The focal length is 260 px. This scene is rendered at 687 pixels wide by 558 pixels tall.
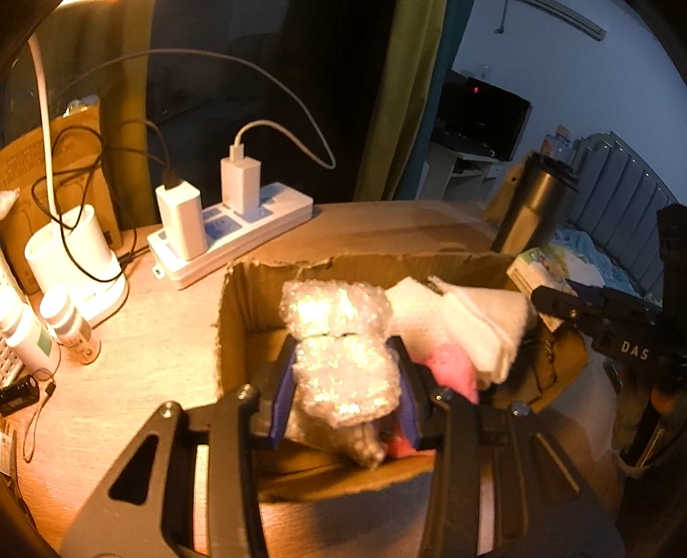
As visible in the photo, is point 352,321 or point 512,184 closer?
point 352,321

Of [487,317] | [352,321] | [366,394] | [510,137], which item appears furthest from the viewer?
[510,137]

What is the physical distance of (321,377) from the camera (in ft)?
0.32

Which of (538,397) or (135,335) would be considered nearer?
(538,397)

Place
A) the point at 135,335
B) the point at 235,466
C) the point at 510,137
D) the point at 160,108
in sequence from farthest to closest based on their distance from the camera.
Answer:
the point at 510,137 > the point at 160,108 > the point at 135,335 > the point at 235,466

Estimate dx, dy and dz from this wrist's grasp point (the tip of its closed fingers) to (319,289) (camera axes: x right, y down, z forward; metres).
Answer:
(-0.010, -0.029, -0.006)

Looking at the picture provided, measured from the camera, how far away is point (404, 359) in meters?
0.10

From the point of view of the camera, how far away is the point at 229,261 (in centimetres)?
24.0

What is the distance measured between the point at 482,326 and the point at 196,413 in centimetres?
14.6

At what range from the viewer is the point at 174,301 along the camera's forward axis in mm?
197

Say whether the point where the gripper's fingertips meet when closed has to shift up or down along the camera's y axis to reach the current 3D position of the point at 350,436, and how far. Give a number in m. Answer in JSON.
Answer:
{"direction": "down", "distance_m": 0.037}

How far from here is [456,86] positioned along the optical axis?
1.09 m

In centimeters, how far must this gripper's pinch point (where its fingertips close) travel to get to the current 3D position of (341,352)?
2.6

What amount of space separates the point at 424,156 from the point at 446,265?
88.3cm

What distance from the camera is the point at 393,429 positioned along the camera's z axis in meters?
0.11

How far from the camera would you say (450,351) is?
138mm

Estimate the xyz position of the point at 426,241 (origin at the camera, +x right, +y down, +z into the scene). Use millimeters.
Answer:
(112, -47, 334)

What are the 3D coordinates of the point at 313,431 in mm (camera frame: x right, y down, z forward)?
(-13, 71, 106)

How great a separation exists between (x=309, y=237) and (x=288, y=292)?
0.605 ft

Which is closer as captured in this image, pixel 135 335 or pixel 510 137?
pixel 135 335

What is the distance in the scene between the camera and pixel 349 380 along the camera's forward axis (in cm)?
9.8

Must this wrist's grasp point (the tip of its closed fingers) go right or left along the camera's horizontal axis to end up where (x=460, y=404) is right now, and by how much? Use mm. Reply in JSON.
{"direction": "right", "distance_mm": 37}

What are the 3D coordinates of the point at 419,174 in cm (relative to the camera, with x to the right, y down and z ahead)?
(30.9, -41.1, 95.9)

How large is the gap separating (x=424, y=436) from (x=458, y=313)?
0.10 metres

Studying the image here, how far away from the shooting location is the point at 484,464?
0.440 feet

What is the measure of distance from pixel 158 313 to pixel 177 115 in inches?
13.03

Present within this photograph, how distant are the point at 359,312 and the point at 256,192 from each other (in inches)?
7.90
